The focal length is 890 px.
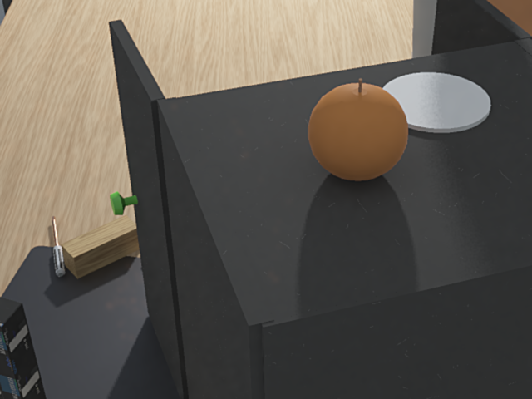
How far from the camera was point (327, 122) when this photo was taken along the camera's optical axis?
638 mm

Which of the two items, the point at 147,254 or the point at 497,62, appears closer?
the point at 497,62

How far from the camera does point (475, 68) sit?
2.659 feet

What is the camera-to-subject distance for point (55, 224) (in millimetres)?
1295

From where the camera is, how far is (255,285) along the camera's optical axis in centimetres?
58.1

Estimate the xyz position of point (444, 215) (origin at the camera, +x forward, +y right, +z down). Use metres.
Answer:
(0.638, 0.128, 0.012)

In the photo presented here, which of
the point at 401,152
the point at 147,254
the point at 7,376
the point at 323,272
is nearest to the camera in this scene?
the point at 323,272

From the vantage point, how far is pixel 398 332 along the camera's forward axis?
0.592m

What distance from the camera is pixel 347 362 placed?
0.595 meters

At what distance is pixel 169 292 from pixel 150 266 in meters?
0.099

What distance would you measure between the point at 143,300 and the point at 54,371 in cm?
15.5

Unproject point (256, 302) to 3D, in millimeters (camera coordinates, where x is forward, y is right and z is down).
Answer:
(569, -6, 66)

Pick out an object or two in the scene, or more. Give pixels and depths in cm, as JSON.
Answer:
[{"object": "screwdriver", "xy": [57, 253], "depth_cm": 123.5}]

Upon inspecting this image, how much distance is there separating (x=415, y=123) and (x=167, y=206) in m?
0.256

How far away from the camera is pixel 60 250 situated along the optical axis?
1.242 metres

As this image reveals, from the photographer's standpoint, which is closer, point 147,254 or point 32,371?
point 32,371

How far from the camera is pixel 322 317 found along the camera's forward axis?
1.843ft

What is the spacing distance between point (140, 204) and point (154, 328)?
0.686ft
